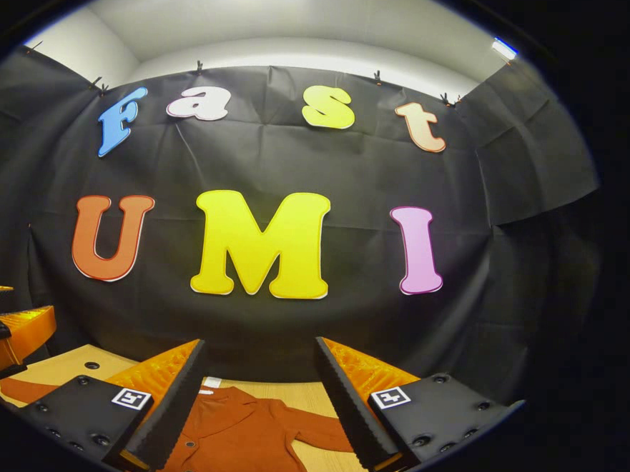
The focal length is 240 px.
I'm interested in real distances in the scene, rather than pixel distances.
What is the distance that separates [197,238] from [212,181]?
0.605 feet

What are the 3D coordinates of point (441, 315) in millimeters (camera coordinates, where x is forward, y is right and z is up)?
(672, 463, -300)

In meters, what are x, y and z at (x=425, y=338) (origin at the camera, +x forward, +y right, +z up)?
(0.659, 0.408, -0.390)

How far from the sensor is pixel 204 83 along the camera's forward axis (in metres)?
0.623

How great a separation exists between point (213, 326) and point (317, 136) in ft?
2.361

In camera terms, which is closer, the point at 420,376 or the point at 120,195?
the point at 120,195

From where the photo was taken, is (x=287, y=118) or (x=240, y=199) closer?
(x=240, y=199)

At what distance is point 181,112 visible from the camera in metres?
0.580

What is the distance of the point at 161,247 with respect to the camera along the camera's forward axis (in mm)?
506

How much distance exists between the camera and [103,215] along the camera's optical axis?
0.459m

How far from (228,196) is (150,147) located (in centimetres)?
34.8

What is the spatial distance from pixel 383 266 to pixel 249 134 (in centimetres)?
59.8

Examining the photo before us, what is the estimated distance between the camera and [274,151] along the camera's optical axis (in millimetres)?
634

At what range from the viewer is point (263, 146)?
2.071 ft

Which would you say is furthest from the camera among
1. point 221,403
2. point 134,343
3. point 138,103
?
point 138,103

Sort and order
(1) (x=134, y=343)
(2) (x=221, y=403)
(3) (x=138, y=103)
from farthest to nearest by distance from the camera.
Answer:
(3) (x=138, y=103)
(1) (x=134, y=343)
(2) (x=221, y=403)

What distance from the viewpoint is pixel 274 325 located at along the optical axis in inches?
21.19

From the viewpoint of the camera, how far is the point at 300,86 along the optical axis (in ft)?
2.364

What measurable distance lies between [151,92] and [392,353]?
138.1cm

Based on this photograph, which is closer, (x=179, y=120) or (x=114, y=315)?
(x=114, y=315)

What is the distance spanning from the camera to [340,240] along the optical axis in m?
0.606

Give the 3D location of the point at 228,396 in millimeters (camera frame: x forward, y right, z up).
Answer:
(446, -202, -504)

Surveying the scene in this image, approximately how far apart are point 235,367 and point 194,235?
45.5cm
